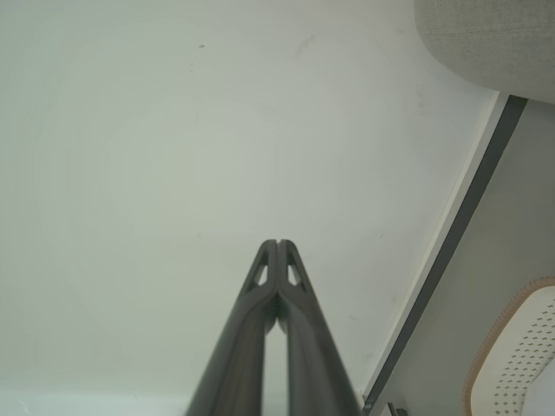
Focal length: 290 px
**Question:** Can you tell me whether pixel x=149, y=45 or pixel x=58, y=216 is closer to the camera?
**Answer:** Pixel x=149, y=45

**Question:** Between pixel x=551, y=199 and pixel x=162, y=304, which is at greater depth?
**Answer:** Pixel x=162, y=304

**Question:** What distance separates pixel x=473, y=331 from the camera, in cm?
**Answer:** 59.4 centimeters

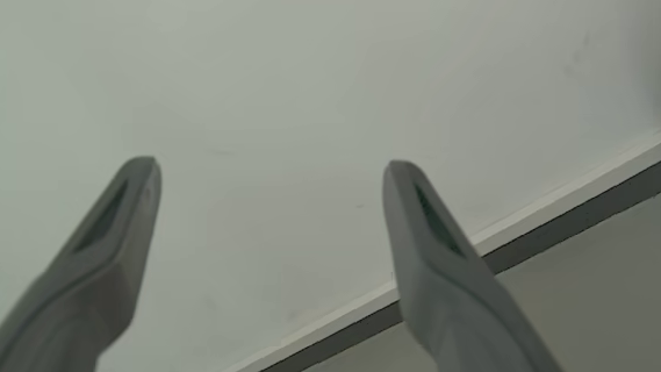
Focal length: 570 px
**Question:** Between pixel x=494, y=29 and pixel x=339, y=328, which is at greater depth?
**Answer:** Pixel x=339, y=328

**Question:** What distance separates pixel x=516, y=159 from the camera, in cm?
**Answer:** 66.0 centimeters

